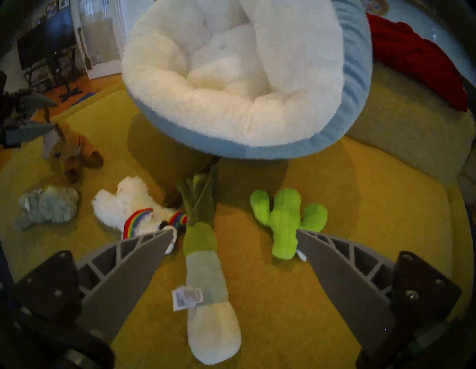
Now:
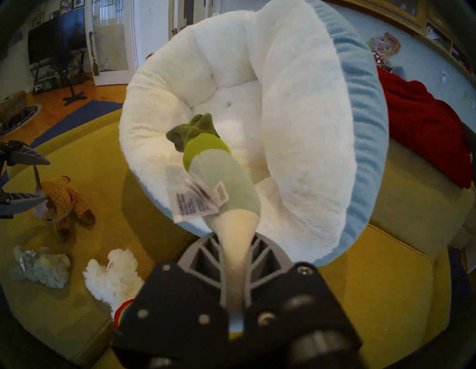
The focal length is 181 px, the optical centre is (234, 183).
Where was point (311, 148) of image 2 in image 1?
[300, 25]
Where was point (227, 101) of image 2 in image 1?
[222, 44]
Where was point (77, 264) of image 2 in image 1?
[86, 200]
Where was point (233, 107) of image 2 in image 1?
[228, 48]
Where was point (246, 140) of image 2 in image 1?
[243, 72]
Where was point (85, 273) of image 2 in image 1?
[94, 202]
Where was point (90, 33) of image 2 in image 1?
[78, 29]
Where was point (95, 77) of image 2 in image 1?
[88, 71]
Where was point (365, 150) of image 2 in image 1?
[348, 20]
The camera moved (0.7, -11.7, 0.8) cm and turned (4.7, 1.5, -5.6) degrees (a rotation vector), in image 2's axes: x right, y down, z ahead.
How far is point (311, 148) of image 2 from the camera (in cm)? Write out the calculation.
In image 1: (300, 25)
Lens distortion: too large to triangulate
Depth by eye: about 17.8 cm
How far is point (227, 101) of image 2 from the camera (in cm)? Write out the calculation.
In image 1: (222, 44)
Lens distortion: too large to triangulate
Depth by eye: about 46.8 cm
